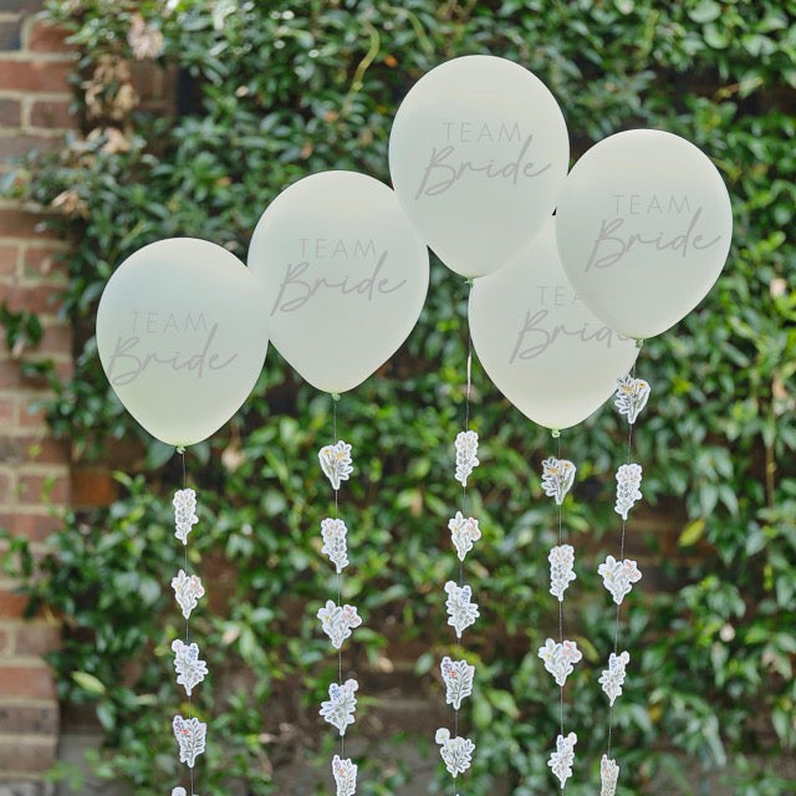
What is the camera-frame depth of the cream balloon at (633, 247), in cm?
400.2
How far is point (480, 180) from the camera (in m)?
4.022
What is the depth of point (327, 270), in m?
4.108
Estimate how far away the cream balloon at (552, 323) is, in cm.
416.4
